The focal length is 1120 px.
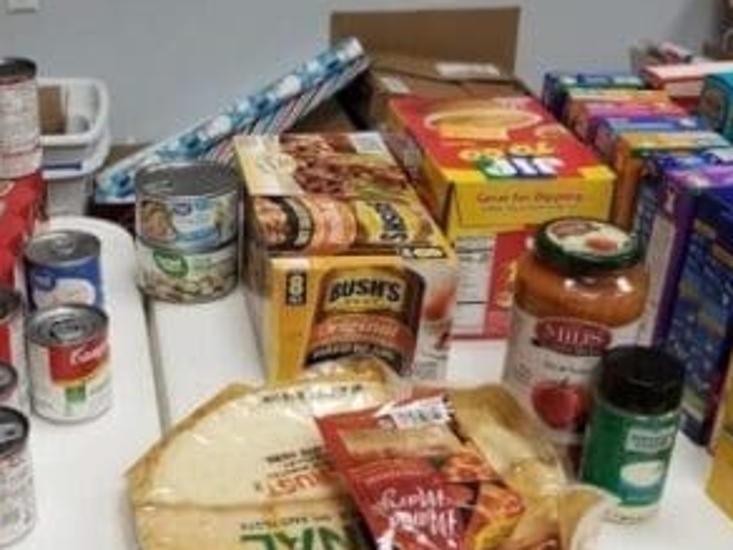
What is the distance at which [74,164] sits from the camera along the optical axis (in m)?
2.20

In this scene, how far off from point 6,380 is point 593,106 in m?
0.73

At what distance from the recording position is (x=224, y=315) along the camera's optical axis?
1216 mm

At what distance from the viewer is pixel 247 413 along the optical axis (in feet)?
3.24

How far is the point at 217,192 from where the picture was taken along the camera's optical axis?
1.20 meters

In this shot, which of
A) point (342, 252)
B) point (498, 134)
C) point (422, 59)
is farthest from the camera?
point (422, 59)

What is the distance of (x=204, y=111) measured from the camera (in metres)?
2.88

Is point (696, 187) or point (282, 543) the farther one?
point (696, 187)

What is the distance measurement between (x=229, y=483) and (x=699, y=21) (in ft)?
8.10

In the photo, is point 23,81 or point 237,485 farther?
point 23,81

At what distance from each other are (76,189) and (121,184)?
0.74ft

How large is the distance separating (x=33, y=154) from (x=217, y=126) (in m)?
0.80

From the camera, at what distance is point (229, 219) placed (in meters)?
1.23

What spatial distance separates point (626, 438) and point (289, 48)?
81.6 inches

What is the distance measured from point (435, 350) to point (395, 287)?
0.08 meters

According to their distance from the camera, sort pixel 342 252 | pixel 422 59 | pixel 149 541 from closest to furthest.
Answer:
pixel 149 541, pixel 342 252, pixel 422 59

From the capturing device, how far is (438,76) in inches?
91.2

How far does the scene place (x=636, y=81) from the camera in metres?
1.40

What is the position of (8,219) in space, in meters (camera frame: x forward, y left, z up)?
(1.15, 0.38, 0.06)

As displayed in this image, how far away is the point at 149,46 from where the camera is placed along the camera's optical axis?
2750 millimetres

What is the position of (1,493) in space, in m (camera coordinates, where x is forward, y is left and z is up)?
(0.84, 0.28, -0.17)

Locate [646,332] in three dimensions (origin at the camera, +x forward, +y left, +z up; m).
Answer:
(1.12, -0.27, -0.06)

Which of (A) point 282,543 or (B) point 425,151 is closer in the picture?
(A) point 282,543
